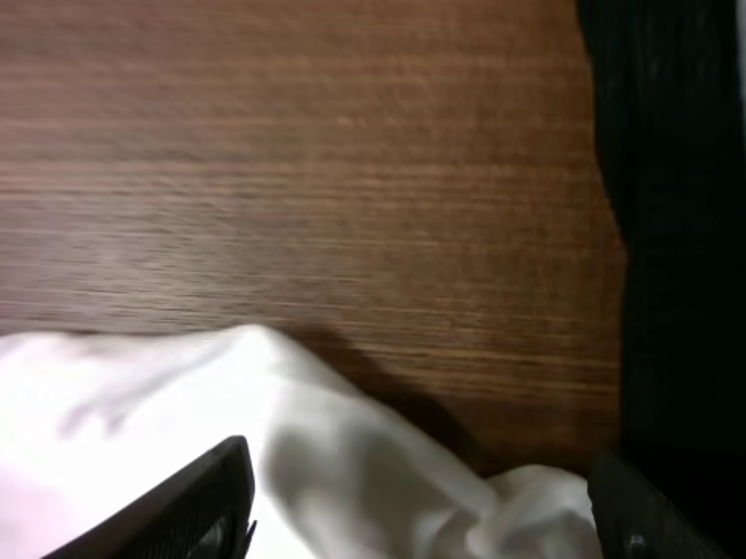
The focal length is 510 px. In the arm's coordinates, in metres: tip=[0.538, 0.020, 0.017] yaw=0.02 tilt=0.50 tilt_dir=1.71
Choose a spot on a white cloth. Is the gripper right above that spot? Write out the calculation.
White cloth: pixel (80, 416)
Where the gripper would land: (437, 434)
Gap right in the image ~ -0.092 m
Gap up in the image ~ 0.001 m
Image right, in the arm's axes = (cos(yaw), sin(yaw)) = (cos(0.02), sin(0.02)) = (1.000, 0.020)
Image up, in the arm's axes = (-sin(yaw), cos(yaw)) = (-0.020, 1.000)
Move = gap right * image right + gap up * image up = -0.092 * (1.000, 0.020) + 0.001 * (-0.020, 1.000) = (-0.092, -0.001) m
Target = tip + move = (0.538, 0.020) + (-0.092, -0.001) = (0.446, 0.019) m
Length of the move = sqrt((-0.092)**2 + (-0.001)**2) = 0.092 m
Lined up (within 0.02 m)? 0.092 >= 0.02, so no
